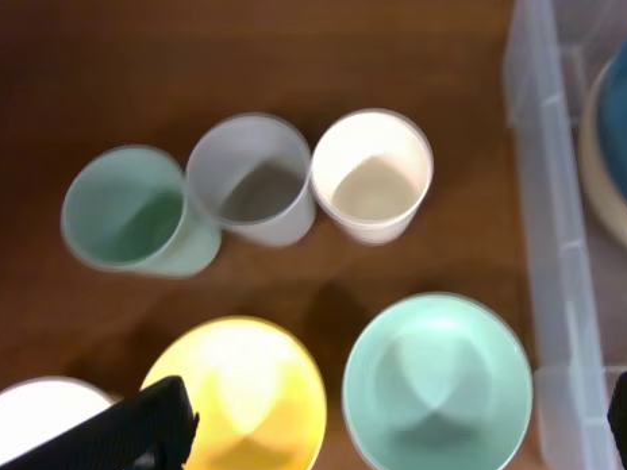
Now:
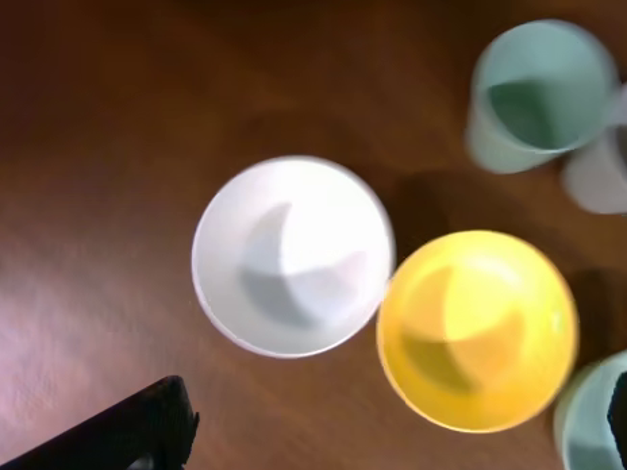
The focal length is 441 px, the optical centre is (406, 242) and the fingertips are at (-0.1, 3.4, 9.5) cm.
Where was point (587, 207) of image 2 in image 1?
[283, 244]
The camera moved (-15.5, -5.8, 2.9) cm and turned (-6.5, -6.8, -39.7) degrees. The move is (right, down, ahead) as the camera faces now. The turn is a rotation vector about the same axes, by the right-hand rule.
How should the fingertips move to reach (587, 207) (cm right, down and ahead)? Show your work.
In image 1: (283, 244)
Lens distortion: small
With the camera's turn undone = (283, 244) rotated by (6.5, 6.8, 39.7) degrees = (376, 137)
Disparity in x = 376 - 587 = -211 px
Pixels from centre = 376 - 406 = -30 px
Depth = (focal length × move right - pixels from centre × move ahead) / disparity = (441 × (-15.5) - (-30) × 2.9) / (-211) = (-6835.5 - (-87)) / (-211) = -6748.5 / (-211) = 32.0 cm
Right of the camera = (x - centre x) × depth / focal length = (587 - 406) × 32.0 / 441 = 13.1 cm
Down from the camera = (y - centre y) × depth / focal length = (207 - 242) × 32.0 / 441 = -2.5 cm
From the fingertips = (right, down, depth) - fingertips = (13.1, -2.5, 32.0) - (-0.1, 3.4, 9.5) = (13.2, -5.9, 22.5) cm
Between the fingers? no
